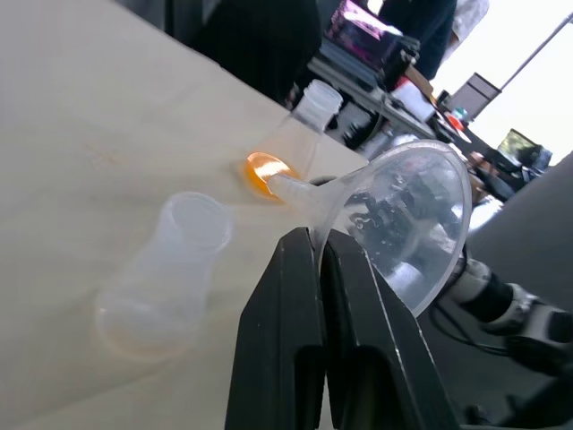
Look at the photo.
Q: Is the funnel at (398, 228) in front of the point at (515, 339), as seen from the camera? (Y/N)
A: Y.
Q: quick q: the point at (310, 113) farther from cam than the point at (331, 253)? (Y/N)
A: Y.
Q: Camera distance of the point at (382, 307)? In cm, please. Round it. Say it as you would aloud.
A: Six centimetres.
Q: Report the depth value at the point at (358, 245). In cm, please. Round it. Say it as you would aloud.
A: Eight centimetres.
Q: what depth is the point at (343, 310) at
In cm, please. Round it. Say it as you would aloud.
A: Six centimetres.
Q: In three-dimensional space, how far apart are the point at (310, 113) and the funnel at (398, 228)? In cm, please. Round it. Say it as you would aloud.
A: Twenty-eight centimetres.
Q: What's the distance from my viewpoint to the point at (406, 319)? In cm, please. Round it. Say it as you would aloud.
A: Six centimetres.
